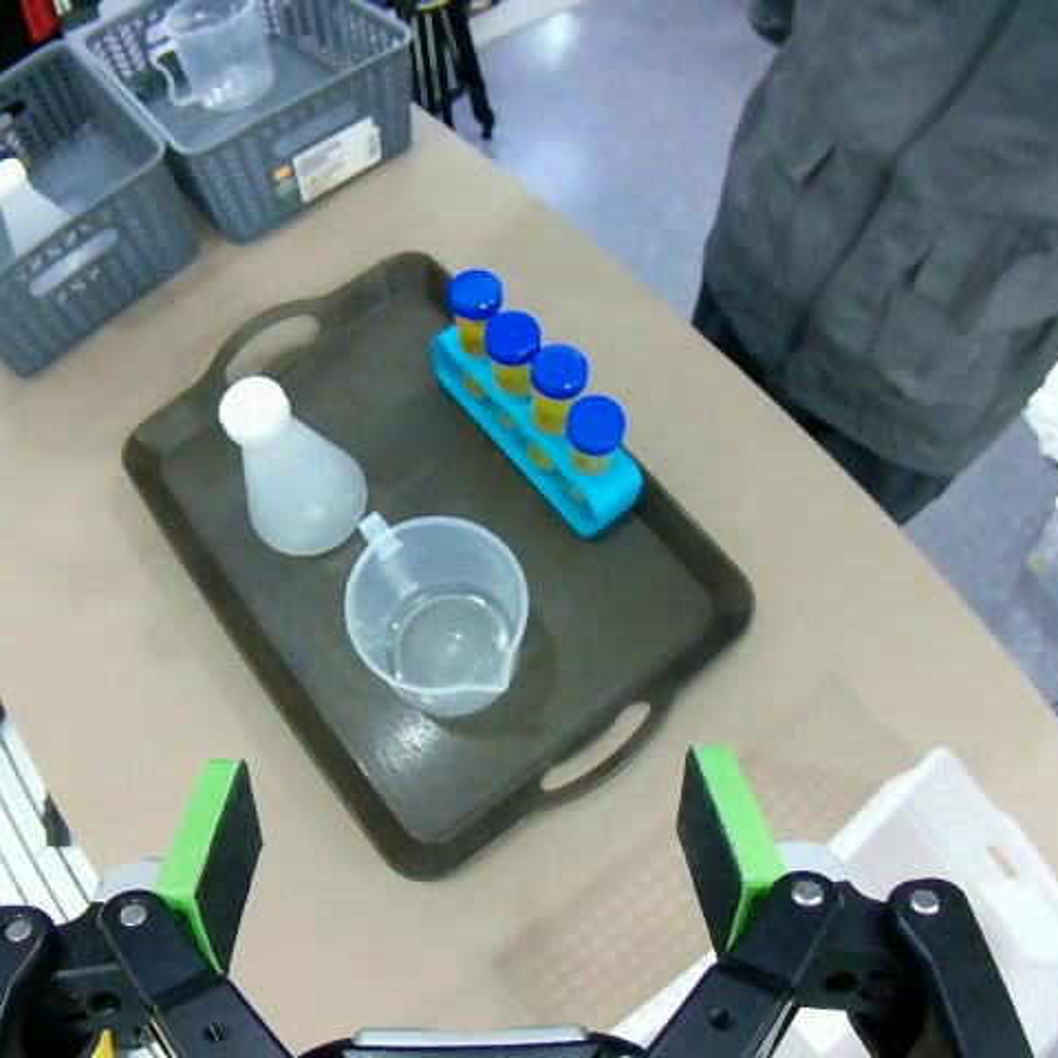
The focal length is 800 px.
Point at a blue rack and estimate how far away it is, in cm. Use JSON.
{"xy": [591, 501], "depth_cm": 48.7}
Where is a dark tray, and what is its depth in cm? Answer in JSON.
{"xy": [635, 607], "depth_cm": 51.9}
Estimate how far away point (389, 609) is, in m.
0.480
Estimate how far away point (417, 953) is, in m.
0.453
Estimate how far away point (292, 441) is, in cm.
45.4
